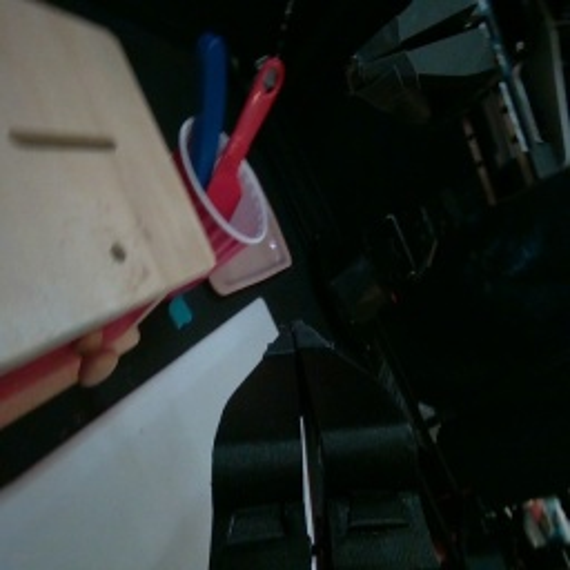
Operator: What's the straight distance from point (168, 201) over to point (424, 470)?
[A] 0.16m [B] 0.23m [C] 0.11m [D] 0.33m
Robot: [A]
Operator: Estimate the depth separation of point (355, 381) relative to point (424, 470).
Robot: 0.02m
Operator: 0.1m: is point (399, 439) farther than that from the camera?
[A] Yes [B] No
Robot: [B]
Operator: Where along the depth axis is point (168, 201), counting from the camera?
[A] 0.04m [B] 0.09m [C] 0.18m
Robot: [C]
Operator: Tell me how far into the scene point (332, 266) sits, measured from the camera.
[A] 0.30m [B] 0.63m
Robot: [B]
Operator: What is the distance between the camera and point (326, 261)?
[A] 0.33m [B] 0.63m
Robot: [B]
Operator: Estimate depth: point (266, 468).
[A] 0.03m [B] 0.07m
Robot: [B]
